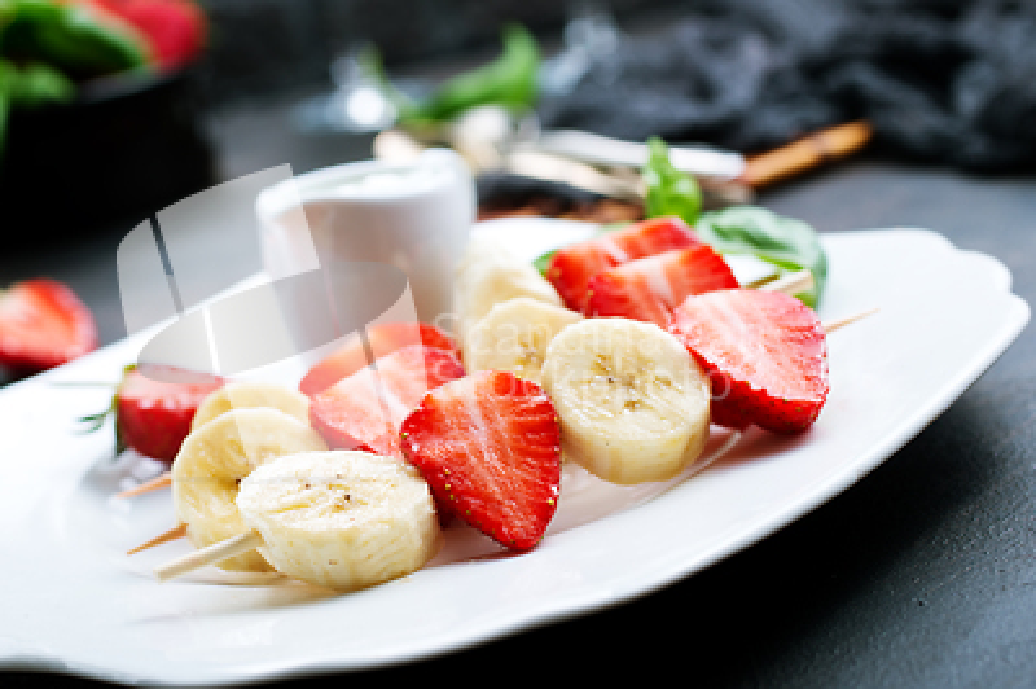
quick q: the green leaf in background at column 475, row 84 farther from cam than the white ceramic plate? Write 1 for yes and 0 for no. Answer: 1
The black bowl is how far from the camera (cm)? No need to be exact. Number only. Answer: 64
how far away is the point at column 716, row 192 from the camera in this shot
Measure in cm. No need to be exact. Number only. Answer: 53
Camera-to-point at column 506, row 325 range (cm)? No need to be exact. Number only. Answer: 38
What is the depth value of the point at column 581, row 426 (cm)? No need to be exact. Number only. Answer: 35
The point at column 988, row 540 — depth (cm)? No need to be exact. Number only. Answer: 33
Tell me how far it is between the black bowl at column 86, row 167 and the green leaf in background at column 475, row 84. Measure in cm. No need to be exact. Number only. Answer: 16
